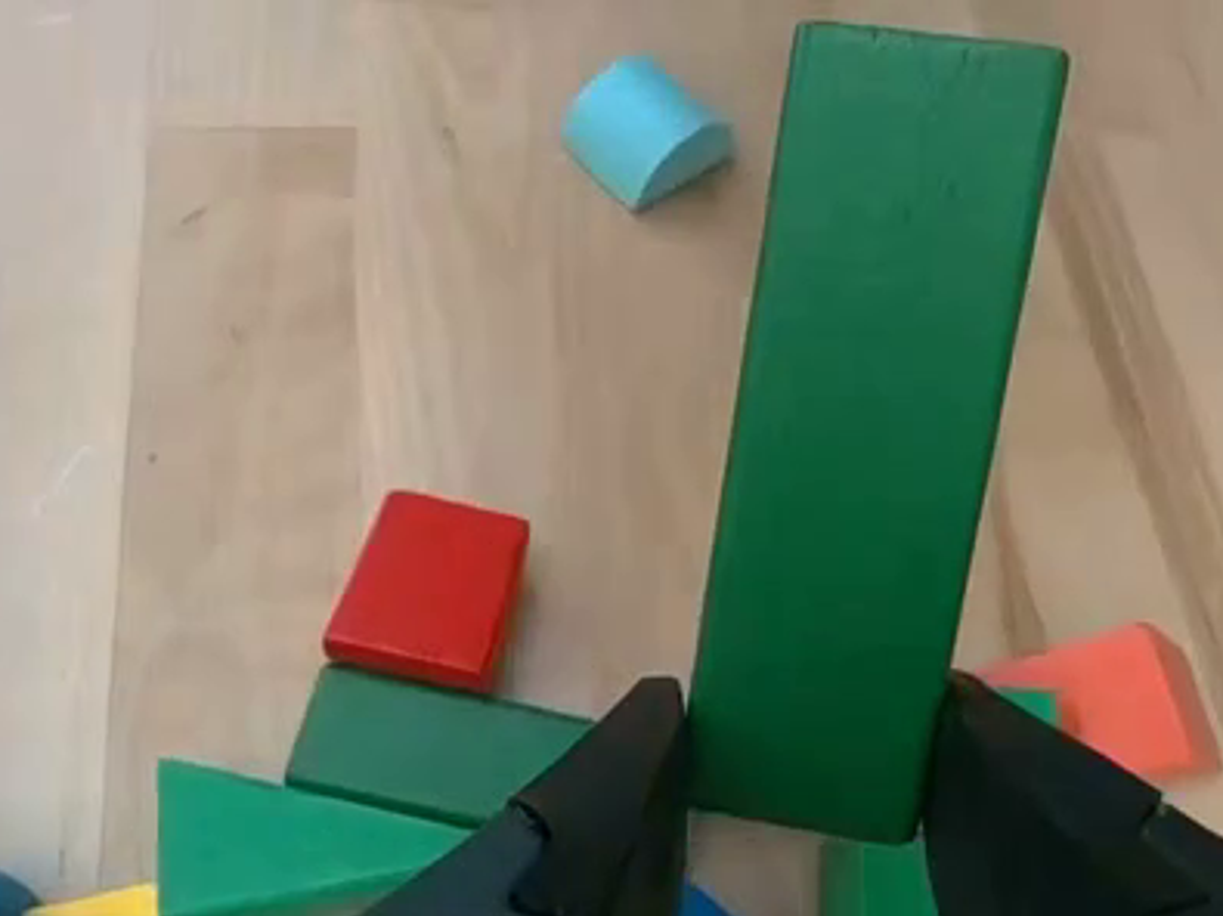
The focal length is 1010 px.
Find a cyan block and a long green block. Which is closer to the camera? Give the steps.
Cyan block: at (642, 131), depth ≈ 24.9 cm
Long green block: at (868, 419), depth ≈ 8.9 cm
Depths: 8.9 < 24.9
Answer: long green block
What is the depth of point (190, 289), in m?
0.227
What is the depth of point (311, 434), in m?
0.218
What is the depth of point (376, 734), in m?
0.180
